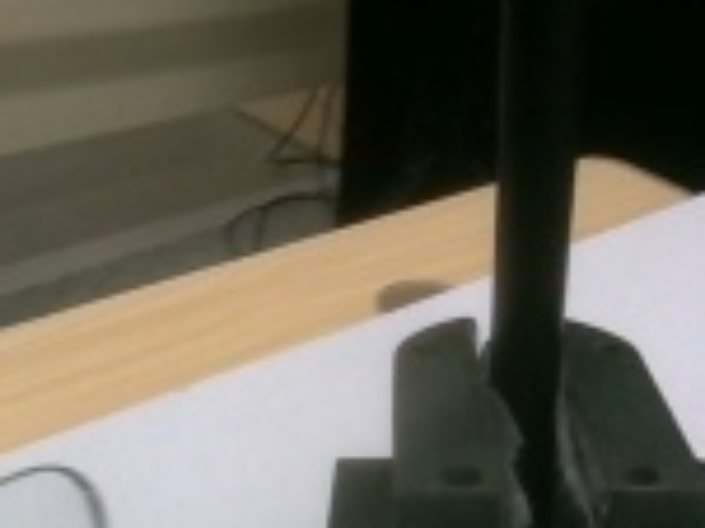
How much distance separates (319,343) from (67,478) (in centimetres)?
23.6

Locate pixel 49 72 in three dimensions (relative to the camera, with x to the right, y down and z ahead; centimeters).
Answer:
(-44.2, -27.7, 154.0)

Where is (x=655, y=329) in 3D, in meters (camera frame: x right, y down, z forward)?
(0.141, 0.031, 0.460)

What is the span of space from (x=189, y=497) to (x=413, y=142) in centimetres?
121.4

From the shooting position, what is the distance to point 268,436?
0.364 meters

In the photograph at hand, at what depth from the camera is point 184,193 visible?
2.070 metres

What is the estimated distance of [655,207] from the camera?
62.5 cm

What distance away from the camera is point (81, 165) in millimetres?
2113

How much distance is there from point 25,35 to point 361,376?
123.1 cm

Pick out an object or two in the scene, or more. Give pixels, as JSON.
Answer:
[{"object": "thin black brush handle", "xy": [543, 133]}]

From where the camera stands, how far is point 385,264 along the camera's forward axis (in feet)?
1.731

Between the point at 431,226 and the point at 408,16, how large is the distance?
0.874m

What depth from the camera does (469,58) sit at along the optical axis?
148.0 cm

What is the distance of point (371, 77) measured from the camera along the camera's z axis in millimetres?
1413

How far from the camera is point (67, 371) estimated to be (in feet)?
1.387
